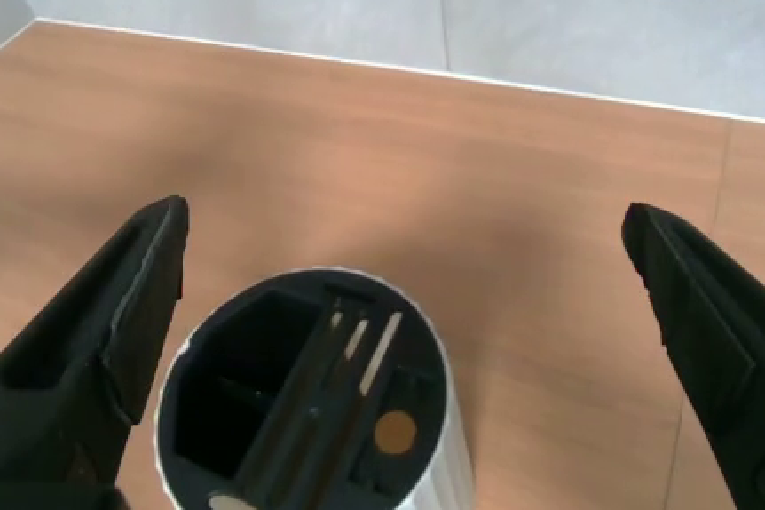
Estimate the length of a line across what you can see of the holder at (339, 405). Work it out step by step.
Real size ≈ 14.2 cm
Opposite edges: (160, 405), (448, 405)
Size in pixels = 448 − 160 = 288 px
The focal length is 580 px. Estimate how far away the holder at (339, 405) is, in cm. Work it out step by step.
Distance = focal length × real size / size in pixels = 580 × 14.2 / 288 = 28.6 cm
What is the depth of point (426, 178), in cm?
65.6
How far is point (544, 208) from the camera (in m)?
0.594
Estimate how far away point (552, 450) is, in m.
0.444
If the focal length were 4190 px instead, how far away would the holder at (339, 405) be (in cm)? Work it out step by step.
Distance = focal length × real size / size in pixels = 4190 × 14.2 / 288 = 206.6 cm
